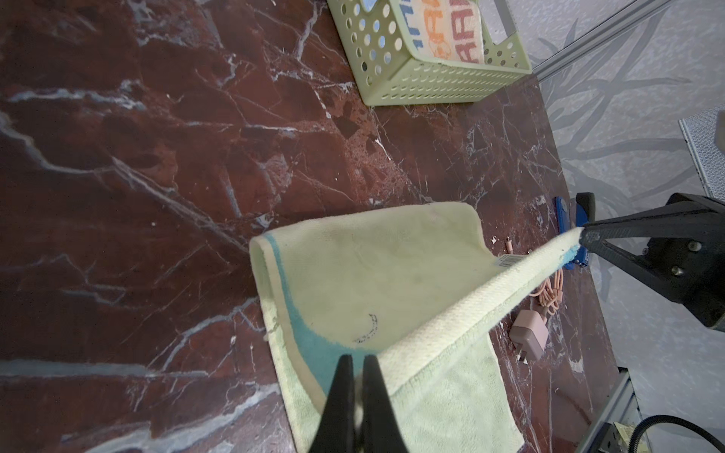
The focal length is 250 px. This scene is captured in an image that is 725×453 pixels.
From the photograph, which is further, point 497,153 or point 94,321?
point 497,153

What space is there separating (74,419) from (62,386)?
1.6cm

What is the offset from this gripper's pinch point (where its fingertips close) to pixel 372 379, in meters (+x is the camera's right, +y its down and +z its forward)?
(0.004, -0.006, -0.015)

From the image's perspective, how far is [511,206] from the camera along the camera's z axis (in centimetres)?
43.4

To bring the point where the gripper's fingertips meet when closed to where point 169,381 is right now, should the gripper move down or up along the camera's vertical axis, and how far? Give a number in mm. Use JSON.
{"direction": "down", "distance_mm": 33}

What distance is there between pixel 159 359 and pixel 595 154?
879mm

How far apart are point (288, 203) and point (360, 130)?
0.12 m

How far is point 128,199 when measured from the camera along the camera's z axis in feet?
0.50

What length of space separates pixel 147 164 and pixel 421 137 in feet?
0.92

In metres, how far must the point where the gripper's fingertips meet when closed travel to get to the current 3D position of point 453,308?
0.06

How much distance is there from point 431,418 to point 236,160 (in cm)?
27.3

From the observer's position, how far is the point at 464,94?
0.37m

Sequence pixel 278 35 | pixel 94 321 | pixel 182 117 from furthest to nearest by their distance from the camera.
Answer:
1. pixel 278 35
2. pixel 182 117
3. pixel 94 321

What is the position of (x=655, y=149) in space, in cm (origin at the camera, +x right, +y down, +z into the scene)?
(64.0, -15.5, 55.2)

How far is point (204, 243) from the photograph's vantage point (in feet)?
0.56

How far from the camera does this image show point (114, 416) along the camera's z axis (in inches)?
5.17

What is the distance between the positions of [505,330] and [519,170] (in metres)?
0.29

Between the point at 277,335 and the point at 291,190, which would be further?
the point at 291,190

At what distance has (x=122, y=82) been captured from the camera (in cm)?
16.3

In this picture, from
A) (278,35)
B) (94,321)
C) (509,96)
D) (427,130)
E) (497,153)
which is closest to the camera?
(94,321)

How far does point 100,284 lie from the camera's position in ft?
0.45

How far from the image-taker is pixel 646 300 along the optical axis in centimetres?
56.6

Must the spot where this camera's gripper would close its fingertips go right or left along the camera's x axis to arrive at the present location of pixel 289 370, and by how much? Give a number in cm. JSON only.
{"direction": "left", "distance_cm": 5.0}

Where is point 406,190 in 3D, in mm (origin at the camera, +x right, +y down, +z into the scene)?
(52, -38, 293)

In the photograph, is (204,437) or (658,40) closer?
(204,437)

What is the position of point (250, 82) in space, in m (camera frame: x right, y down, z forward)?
(-0.092, -0.112, 0.212)

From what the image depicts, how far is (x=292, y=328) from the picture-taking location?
166 mm
